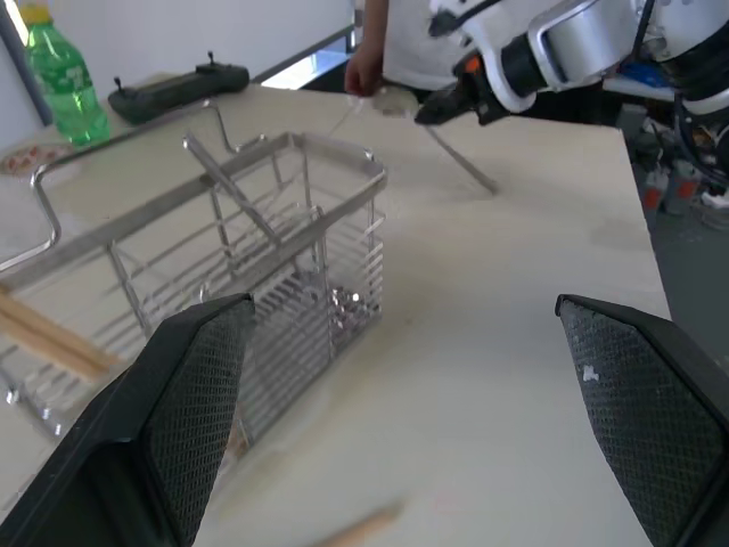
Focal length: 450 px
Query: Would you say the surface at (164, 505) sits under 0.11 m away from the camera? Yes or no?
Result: Yes.
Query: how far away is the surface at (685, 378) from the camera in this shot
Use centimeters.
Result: 6.2 cm, roughly.
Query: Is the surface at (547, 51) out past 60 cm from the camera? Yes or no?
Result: No.
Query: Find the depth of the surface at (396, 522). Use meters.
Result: Around 0.244 m.
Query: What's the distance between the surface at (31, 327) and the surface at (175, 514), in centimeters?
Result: roughly 17.9 cm
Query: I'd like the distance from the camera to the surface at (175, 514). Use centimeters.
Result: That's 6.5 cm.
